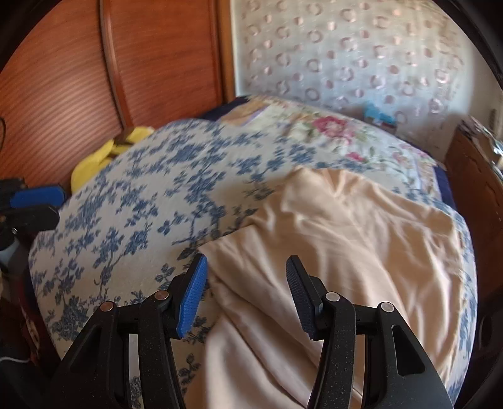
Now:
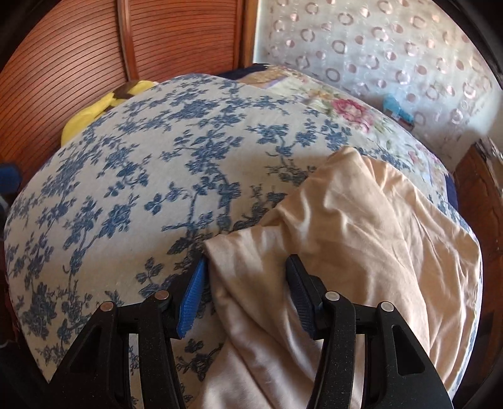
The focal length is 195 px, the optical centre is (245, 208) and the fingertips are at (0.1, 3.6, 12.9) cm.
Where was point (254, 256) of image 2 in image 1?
[232, 251]
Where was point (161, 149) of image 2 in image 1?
[165, 188]
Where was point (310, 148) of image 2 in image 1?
[278, 171]
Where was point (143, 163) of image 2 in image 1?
[152, 200]
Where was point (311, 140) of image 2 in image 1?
[279, 165]
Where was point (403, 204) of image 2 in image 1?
[364, 200]
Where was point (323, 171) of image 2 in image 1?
[280, 187]
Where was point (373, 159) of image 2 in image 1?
[331, 169]
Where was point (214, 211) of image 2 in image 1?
[208, 227]
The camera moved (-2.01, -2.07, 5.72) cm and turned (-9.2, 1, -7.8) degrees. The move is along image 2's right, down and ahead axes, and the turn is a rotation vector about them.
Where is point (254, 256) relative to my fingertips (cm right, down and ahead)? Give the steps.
In image 1: (232, 251)
Lens distortion: small
Corrected for the turn = (232, 251) rotated by (9.2, -1, 7.8) degrees = (225, 217)
Disparity in y = 217 - 256 = -39 px
Pixels from centre = 217 - 208 = 9 px
Depth = (focal length × move down - pixels from centre × move ahead) / disparity = (195 × (-2.07) - 9 × 5.72) / (-39) = (-403.65 - 51.48) / (-39) = -455.13 / (-39) = 11.7 cm
Right of the camera = (x - centre x) × depth / focal length = (254 - 245) × 11.7 / 195 = 0.5 cm
Down from the camera = (y - centre y) × depth / focal length = (256 - 208) × 11.7 / 195 = 2.9 cm
Offset = (right, down, depth) - fingertips = (0.5, 2.9, 11.7) - (0.1, 3.6, 12.9) = (0.4, -0.7, -1.2) cm
Is that point where the fingertips would close? yes
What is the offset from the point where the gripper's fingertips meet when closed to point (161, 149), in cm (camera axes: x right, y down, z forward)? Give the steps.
In image 1: (165, 188)
Lens distortion: too large to triangulate
Depth ≈ 18.8 cm
Right of the camera ≈ -9.0 cm
Down from the camera ≈ -6.4 cm
Offset = (right, down, depth) - fingertips = (-9.0, -6.4, 18.8) - (0.1, 3.6, 12.9) = (-9.1, -10.0, 5.9) cm
Is that point where the fingertips would close? no
